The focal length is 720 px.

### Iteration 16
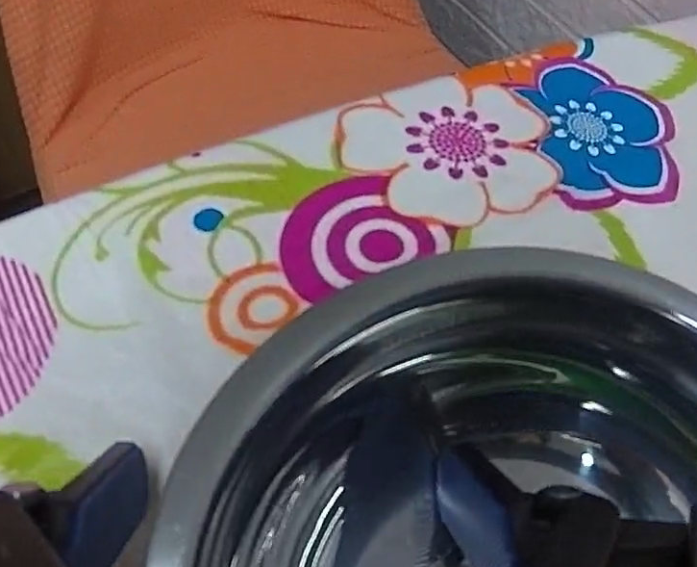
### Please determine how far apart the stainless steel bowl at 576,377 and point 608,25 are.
22.4 inches

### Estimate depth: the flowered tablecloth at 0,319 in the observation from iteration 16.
7.0 inches


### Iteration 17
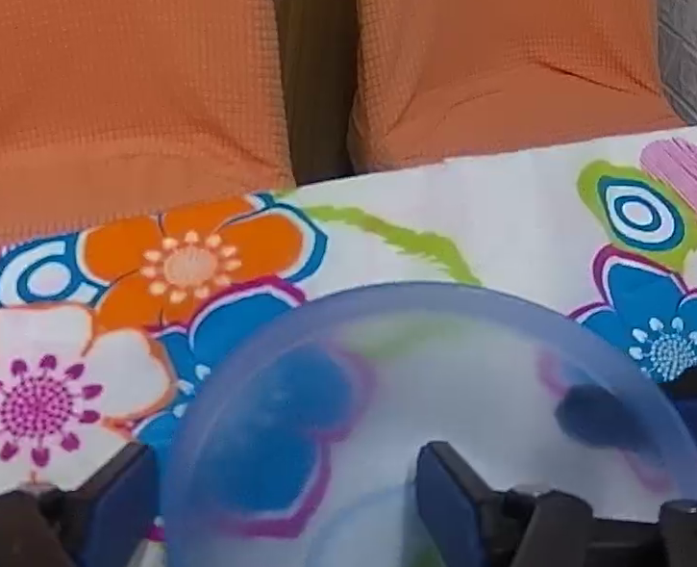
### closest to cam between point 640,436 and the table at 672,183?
Point 640,436

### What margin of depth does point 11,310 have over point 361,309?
1.6 inches

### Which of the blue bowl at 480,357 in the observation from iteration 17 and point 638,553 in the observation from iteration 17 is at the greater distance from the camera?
The blue bowl at 480,357 in the observation from iteration 17

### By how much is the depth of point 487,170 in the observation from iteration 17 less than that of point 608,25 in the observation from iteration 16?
14.3 inches

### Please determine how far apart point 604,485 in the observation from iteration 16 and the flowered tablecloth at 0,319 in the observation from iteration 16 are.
6.3 inches

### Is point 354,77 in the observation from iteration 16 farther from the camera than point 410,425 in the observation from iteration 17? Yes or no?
Yes

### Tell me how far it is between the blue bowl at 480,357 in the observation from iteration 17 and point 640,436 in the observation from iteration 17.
1.5 inches

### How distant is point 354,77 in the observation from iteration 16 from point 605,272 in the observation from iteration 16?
20.2 inches

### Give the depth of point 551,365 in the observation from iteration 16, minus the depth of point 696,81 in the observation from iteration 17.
-28.4 inches

